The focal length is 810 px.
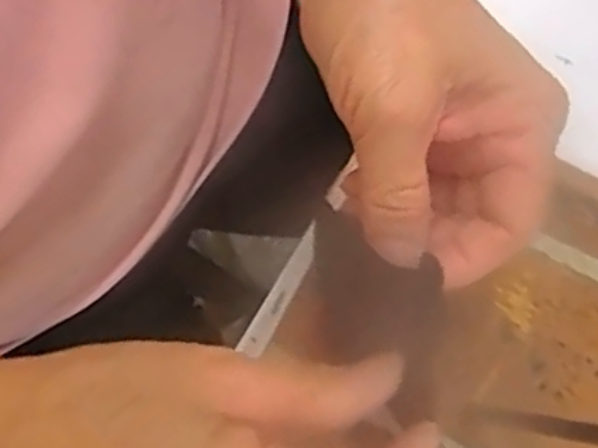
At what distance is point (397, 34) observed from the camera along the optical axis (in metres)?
0.22

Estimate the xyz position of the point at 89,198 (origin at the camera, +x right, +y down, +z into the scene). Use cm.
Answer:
(-8.7, -1.1, 34.5)

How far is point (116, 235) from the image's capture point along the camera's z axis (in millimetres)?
376

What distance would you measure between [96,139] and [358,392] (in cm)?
16.1

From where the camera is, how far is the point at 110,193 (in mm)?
356

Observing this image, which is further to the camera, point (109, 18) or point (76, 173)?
point (76, 173)

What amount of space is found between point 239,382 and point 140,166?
0.551ft

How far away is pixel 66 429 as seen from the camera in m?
0.21

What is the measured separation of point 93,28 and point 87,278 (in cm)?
12.5

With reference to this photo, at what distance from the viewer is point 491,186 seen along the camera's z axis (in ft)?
0.77

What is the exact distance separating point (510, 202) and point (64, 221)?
0.620 feet

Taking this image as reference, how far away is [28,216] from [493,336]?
0.20m

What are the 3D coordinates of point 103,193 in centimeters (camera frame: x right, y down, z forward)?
(-8.3, -1.3, 35.1)

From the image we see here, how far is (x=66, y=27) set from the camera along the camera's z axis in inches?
11.02

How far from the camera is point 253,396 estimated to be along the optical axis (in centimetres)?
22.3

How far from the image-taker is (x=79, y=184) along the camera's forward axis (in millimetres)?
334

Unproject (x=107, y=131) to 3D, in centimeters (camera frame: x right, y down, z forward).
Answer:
(-7.7, -3.8, 33.4)

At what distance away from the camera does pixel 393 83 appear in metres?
0.22
